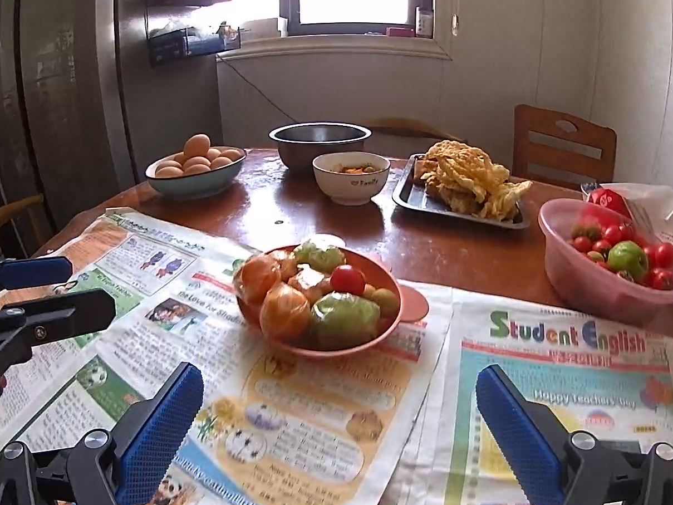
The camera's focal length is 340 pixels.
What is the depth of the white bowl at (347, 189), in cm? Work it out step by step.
True size ≈ 10.2 cm
Edge pixels: (315, 178), (387, 178)
Size in pixels = 387 − 315 = 72 px
Distance from the camera = focal length × true size / size in pixels = 340 × 10.2 / 72 = 48.2 cm
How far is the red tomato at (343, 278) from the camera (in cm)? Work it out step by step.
True size ≈ 2.9 cm
Edge pixels: (330, 276), (365, 282)
Size in pixels = √((365 − 330)² + (282 − 276)²) = 36 px
Distance from the camera = focal length × true size / size in pixels = 340 × 2.9 / 36 = 27.4 cm
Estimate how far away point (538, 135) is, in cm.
97.0
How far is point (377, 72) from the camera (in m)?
1.115
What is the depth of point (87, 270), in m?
0.356
